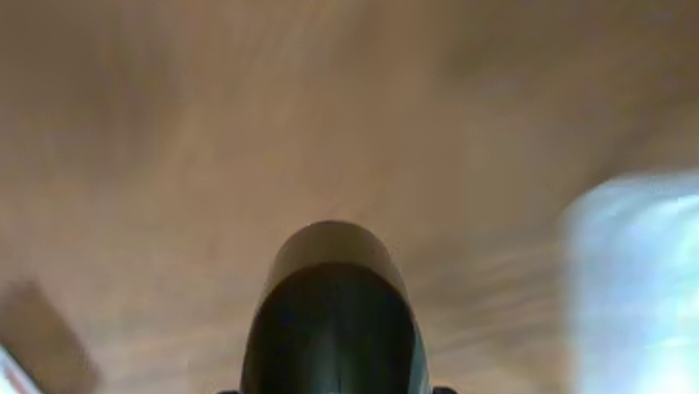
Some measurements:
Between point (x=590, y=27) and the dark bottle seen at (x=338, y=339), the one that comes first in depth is the dark bottle seen at (x=338, y=339).
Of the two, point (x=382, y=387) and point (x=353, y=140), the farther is point (x=353, y=140).
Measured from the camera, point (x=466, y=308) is 26 centimeters away.
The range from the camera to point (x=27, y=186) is 25 centimeters.
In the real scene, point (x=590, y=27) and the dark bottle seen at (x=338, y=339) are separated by 20 centimeters, point to point.
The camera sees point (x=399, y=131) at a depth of 25 centimeters.
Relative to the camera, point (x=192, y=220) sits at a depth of 25 centimeters.
